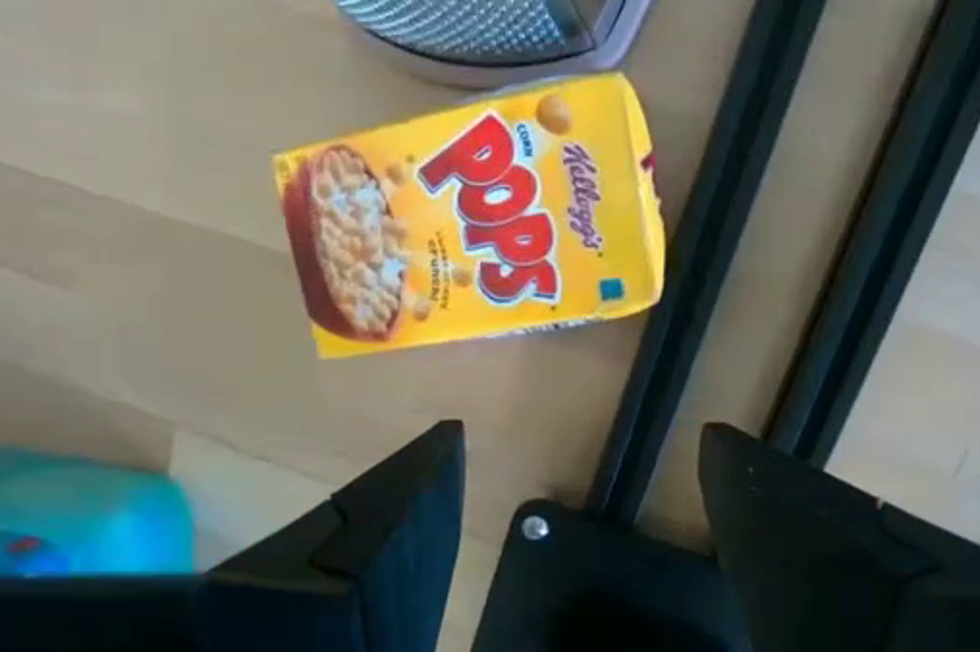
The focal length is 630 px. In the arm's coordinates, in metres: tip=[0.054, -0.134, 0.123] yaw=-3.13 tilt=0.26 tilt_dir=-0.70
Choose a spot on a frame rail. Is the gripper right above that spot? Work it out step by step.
Frame rail: at (699, 330)
Where the gripper would land: (626, 324)
Error right in the picture: about 0.026 m
Error up in the picture: about 0.001 m
Picture right, in the arm's axes = (cos(yaw), sin(yaw)) = (cos(-3.13), sin(-3.13)) = (-1.000, -0.012)
Picture up, in the arm's axes = (-sin(yaw), cos(yaw)) = (0.012, -1.000)
Move = error right * picture right + error up * picture up = 0.026 * (-1.000, -0.012) + 0.001 * (0.012, -1.000) = (-0.026, -0.001) m
Goal = tip + move = (0.054, -0.134) + (-0.026, -0.001) = (0.028, -0.135) m
Length of the move = sqrt((-0.026)^2 + (-0.001)^2) = 0.026 m
Lined up (within 0.02 m)? 0.026 >= 0.02, so no
